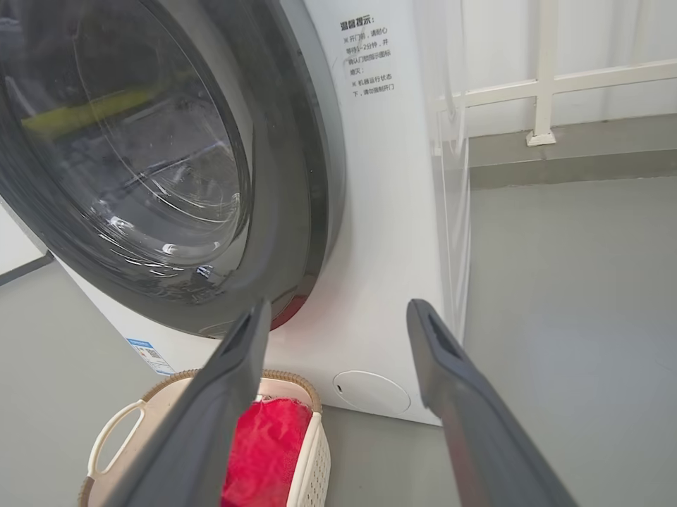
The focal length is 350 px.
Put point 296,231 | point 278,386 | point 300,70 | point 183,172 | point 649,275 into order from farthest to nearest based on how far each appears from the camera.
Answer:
1. point 649,275
2. point 278,386
3. point 183,172
4. point 296,231
5. point 300,70

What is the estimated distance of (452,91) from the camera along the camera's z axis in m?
0.33

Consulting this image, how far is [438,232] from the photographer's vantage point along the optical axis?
0.911 feet

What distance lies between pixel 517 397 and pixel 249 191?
17.54 inches

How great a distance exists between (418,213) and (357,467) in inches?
14.15

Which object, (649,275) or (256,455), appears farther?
(649,275)

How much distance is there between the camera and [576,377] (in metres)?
0.47

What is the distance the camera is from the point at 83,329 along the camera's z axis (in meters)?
0.88

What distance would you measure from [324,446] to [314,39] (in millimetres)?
383

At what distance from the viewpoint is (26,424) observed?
0.65m

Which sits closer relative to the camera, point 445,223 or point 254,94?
point 254,94

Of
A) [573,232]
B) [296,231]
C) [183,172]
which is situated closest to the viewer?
[296,231]

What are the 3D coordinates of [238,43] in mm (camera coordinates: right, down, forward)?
(-59, -124, 198)

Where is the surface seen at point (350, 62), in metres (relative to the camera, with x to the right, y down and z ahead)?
(0.008, -0.122, 0.219)

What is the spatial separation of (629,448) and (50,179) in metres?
0.75

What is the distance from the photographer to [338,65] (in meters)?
0.22

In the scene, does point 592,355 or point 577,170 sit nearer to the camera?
point 592,355

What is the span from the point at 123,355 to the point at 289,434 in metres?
0.57

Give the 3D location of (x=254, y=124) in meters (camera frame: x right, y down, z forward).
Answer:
(-0.056, -0.086, 0.226)

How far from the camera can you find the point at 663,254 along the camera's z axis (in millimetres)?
610

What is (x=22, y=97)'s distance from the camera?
339mm

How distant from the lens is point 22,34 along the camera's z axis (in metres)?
0.30
